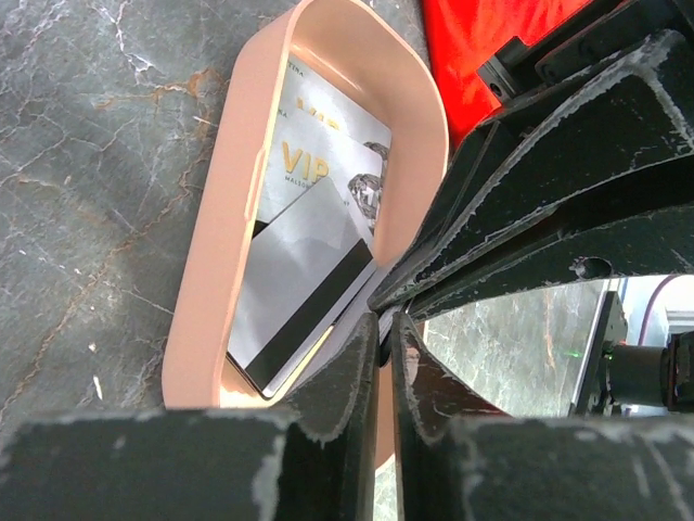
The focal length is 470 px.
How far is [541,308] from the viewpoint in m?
0.404

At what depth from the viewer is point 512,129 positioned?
0.477 feet

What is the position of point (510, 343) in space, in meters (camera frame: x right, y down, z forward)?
(0.128, 0.065, 0.358)

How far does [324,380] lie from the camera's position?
0.295 ft

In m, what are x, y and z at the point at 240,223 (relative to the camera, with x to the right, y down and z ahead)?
(-0.034, -0.012, 0.153)

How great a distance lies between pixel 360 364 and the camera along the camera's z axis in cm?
9.8

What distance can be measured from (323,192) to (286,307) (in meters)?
0.056

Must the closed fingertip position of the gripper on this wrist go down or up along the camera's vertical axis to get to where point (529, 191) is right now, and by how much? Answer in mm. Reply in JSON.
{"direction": "up", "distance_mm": 36}

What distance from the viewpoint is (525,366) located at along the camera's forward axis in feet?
1.228

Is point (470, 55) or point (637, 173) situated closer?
point (637, 173)

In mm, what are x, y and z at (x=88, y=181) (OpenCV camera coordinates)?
(-84, -26, 160)

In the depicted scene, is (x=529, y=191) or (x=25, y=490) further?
(x=529, y=191)

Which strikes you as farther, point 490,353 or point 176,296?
point 490,353

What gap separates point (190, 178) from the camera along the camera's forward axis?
0.605 feet

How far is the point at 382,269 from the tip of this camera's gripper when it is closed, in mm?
94

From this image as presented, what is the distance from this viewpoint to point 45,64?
0.505 feet

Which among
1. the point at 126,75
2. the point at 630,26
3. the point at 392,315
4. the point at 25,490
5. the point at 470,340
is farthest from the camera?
the point at 470,340

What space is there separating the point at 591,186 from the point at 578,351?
41.8cm

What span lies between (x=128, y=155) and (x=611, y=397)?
19.84 inches

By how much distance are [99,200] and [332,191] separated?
9.6 cm

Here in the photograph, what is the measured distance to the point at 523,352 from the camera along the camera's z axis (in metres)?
0.374

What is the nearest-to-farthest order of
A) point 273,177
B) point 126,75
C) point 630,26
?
1. point 630,26
2. point 126,75
3. point 273,177

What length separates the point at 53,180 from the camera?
153 millimetres

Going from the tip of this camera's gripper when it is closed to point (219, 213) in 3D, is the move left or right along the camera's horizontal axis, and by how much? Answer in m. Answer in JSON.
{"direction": "left", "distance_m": 0.055}

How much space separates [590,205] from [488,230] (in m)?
0.028

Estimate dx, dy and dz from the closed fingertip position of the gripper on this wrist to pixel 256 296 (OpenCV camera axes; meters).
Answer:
(-0.047, -0.005, 0.038)

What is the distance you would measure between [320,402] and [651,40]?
90mm
